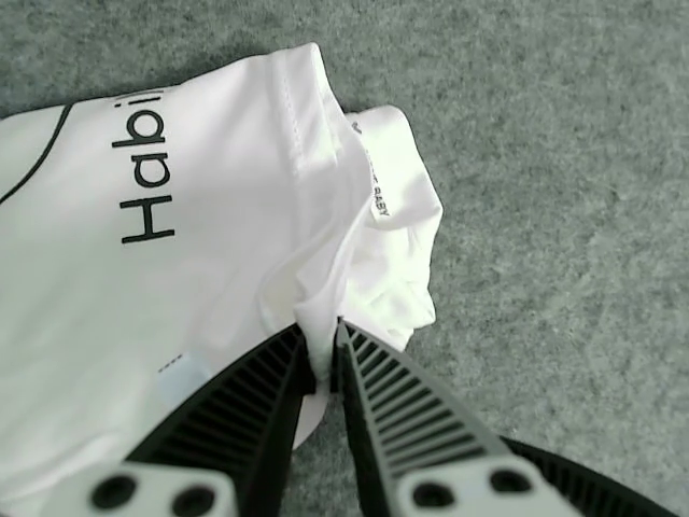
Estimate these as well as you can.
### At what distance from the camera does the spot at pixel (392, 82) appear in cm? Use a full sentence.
As far as I can tell, the spot at pixel (392, 82) is 19.5 centimetres from the camera.

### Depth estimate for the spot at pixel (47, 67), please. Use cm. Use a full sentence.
Measured from the camera, the spot at pixel (47, 67) is 20.3 centimetres away.

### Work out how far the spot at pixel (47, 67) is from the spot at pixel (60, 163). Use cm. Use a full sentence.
The distance from the spot at pixel (47, 67) to the spot at pixel (60, 163) is 5.9 centimetres.

